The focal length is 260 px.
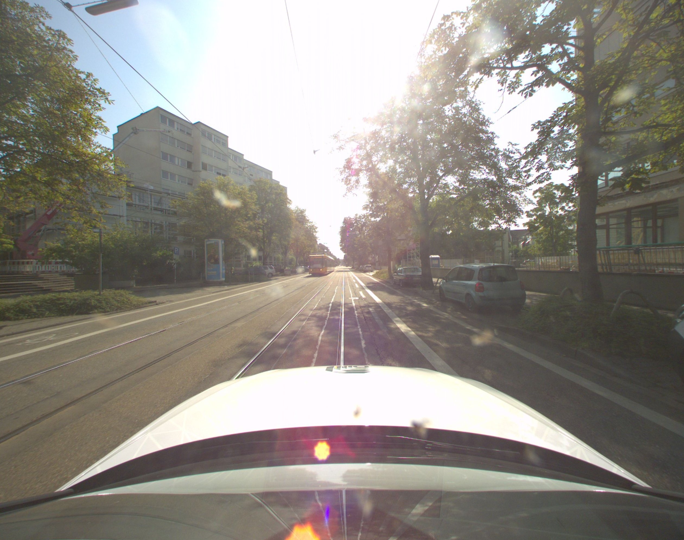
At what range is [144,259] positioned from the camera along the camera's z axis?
21898 mm

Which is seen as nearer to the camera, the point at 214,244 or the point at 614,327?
the point at 614,327

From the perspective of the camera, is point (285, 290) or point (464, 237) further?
point (464, 237)

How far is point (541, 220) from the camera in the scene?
151 ft

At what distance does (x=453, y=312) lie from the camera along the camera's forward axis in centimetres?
866

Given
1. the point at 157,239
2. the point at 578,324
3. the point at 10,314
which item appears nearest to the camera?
the point at 578,324

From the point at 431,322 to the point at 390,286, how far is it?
458 inches

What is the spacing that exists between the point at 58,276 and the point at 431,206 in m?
27.9

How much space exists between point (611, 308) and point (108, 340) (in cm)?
979

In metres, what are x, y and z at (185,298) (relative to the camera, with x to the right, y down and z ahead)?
(-8.05, 1.45, 13.67)

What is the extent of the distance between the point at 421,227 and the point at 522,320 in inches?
381

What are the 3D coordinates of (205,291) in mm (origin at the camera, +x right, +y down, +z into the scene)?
(-8540, 1357, 16601)

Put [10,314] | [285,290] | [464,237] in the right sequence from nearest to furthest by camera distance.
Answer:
1. [10,314]
2. [285,290]
3. [464,237]

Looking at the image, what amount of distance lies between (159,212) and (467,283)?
130 feet

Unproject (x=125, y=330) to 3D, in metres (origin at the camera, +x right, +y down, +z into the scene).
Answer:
(-5.28, 1.47, 6.49)

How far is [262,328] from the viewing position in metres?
6.41

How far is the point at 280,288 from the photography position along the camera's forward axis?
57.5 feet

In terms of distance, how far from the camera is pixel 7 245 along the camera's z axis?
19.0 metres

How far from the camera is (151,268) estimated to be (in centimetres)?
2397

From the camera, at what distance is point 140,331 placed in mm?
6330

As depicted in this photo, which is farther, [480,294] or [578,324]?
[480,294]

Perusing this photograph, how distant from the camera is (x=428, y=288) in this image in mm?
14619

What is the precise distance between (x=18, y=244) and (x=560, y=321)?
33.7 m
